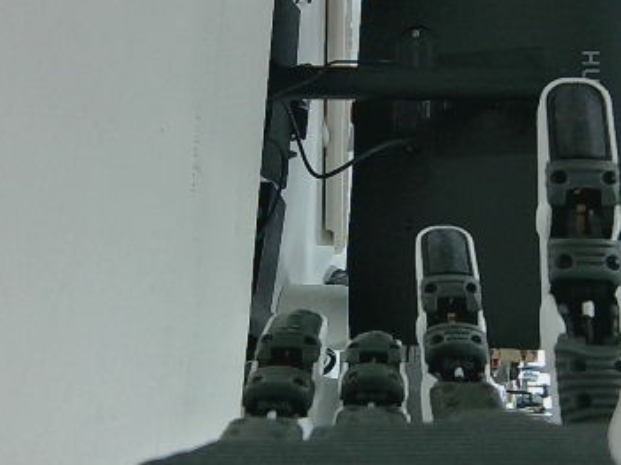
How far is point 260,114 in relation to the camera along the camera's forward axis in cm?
68.9

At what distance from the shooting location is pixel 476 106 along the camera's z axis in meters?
0.864

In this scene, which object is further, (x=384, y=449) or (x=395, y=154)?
(x=395, y=154)

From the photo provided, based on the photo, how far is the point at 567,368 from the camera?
0.181 meters

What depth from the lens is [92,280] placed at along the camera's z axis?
0.454 metres

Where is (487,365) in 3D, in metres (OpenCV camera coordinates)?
(0.049, 0.037, 0.226)

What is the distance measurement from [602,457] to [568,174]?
0.406 ft

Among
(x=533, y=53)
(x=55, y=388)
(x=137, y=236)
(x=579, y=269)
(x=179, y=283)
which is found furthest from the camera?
(x=533, y=53)

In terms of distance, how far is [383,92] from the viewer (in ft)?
2.738

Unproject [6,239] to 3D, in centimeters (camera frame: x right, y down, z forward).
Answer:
(-13.5, 0.3, 38.2)

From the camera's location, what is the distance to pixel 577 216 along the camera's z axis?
0.196 m

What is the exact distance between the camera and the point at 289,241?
102.3cm

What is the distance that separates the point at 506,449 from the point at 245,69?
0.592 m

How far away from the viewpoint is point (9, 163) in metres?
0.382

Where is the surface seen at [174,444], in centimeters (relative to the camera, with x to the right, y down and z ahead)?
(-9.0, 14.1, 55.8)

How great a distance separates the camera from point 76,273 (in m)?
0.439

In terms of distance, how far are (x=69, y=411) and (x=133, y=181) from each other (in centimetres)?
13.6

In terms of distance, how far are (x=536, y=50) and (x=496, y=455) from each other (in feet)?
2.758

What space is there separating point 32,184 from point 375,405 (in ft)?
0.791

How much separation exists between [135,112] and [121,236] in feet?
0.241

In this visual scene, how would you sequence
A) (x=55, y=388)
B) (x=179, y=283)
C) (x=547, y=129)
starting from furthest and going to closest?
(x=179, y=283) > (x=55, y=388) > (x=547, y=129)

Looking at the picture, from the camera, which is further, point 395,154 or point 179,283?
point 395,154

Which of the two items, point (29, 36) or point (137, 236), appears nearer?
point (29, 36)
